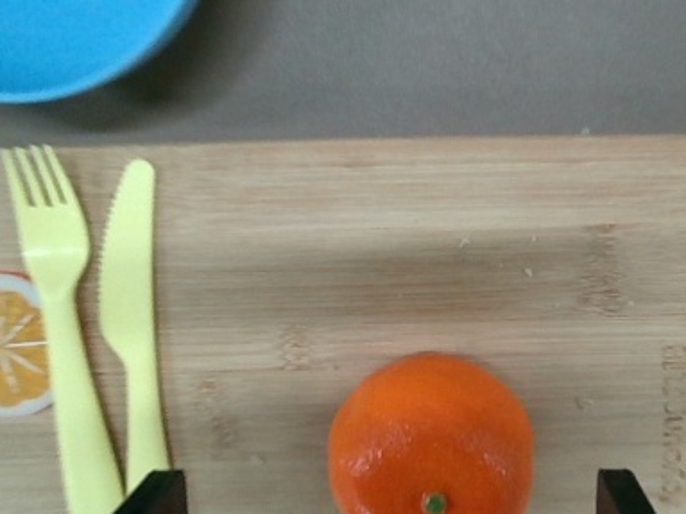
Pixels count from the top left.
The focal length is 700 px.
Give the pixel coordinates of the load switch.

Not in frame

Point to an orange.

(432, 462)

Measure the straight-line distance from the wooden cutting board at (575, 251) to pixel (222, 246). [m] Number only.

0.139

